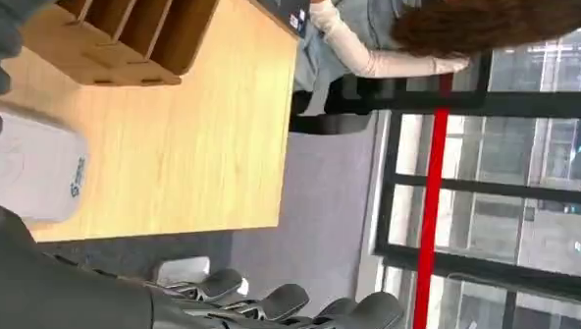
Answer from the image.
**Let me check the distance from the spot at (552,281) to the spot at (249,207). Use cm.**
roughly 291.7 cm

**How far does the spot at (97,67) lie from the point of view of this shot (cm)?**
roughly 35.9 cm

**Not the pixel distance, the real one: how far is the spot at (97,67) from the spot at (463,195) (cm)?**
roughly 323.1 cm

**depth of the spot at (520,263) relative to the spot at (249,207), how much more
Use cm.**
roughly 231.7 cm

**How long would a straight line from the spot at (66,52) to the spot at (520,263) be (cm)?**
roughly 330.5 cm

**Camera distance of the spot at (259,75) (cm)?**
roughly 67.2 cm

